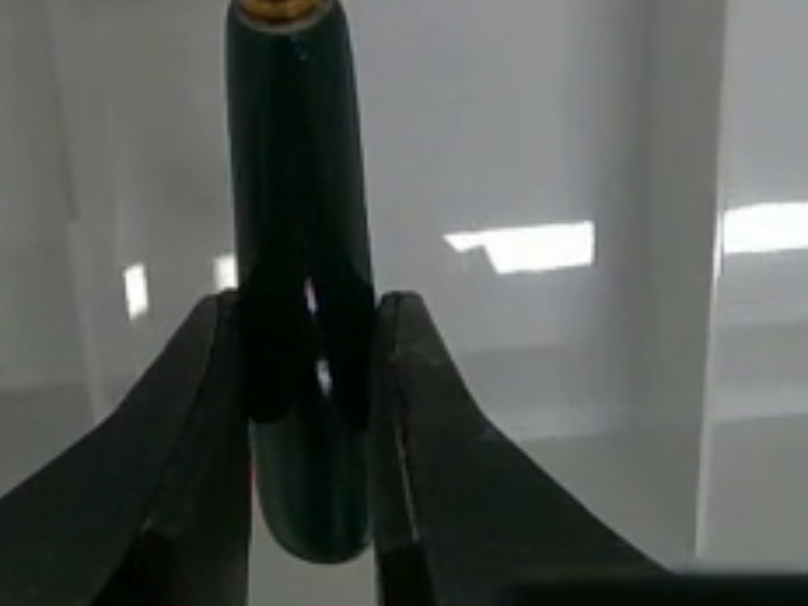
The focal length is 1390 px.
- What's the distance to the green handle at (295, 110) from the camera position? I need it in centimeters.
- About 12.8 centimeters from the camera.
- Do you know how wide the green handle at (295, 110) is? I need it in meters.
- Just about 0.013 meters.
